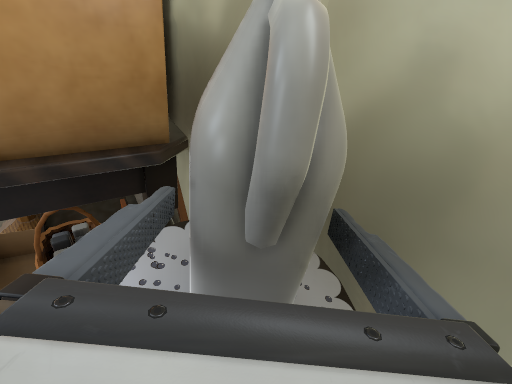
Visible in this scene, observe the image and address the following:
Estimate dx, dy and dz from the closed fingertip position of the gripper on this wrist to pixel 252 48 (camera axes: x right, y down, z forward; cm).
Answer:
(0.0, -7.8, -9.8)

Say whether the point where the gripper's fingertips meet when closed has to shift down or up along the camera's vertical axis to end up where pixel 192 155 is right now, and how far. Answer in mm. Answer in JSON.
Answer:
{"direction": "up", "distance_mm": 34}

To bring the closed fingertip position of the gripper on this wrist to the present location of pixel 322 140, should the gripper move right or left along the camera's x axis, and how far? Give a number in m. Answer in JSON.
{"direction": "right", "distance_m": 0.031}

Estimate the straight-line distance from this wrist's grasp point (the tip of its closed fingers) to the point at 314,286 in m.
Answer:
0.131

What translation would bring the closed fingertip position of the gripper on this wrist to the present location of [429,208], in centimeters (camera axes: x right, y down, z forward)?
(17.9, 0.1, 4.9)

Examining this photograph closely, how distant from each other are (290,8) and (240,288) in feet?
0.453

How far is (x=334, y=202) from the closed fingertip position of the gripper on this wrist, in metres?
0.189

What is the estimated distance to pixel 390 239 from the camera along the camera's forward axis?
0.299m

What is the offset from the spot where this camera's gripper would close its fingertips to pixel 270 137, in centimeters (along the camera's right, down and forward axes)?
(0.7, -3.4, -12.5)

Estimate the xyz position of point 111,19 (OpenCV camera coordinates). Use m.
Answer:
(-0.138, -0.164, 0.240)

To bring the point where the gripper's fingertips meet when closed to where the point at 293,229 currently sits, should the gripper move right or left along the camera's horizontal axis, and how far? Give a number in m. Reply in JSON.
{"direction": "right", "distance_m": 0.021}

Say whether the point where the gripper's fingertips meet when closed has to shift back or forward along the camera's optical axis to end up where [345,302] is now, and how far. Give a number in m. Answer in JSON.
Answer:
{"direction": "forward", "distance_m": 0.060}

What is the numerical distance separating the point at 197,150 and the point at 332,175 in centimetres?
6.4

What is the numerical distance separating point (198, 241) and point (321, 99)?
0.101 m

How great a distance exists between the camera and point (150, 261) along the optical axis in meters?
0.274

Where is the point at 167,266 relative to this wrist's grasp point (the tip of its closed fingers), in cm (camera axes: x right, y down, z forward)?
(-9.4, 6.5, 6.5)

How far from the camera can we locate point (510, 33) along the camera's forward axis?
18.5 centimetres

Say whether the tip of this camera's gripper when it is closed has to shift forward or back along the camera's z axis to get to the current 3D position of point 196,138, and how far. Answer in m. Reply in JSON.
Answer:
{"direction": "back", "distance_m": 0.089}

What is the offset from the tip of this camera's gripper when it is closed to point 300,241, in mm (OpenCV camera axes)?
(25, 10, -75)

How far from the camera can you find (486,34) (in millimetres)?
196
